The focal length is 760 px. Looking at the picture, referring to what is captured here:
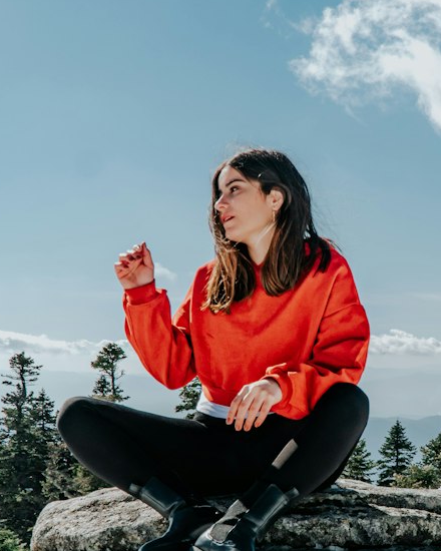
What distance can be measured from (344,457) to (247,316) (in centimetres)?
114

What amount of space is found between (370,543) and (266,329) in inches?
62.2

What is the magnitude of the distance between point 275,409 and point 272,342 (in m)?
0.62

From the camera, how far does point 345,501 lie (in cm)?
518

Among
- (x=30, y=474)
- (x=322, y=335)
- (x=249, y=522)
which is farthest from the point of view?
(x=30, y=474)

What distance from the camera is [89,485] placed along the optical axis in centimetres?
3249

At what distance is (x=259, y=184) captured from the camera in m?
4.89

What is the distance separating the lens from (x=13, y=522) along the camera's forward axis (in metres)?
45.1

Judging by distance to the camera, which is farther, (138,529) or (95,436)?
(138,529)

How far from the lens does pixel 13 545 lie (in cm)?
2830

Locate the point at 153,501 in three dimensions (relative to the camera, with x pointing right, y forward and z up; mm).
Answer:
(-388, 4331, -1301)

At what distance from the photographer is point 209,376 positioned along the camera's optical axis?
4988 mm

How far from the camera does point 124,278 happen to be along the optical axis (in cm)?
502

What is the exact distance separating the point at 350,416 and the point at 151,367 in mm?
1555

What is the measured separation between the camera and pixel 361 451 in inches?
1441

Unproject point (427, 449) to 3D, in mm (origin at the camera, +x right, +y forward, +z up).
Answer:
(12541, 44475, -10490)

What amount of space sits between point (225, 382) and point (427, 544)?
1.80 meters

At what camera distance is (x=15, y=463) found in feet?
152

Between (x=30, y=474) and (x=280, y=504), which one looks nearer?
(x=280, y=504)

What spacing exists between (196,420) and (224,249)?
1.10 meters

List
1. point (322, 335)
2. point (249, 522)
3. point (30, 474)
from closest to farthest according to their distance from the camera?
point (249, 522) < point (322, 335) < point (30, 474)

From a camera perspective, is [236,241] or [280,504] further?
[236,241]

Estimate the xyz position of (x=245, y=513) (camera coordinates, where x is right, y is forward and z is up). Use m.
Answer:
(0.12, 3.86, -1.24)
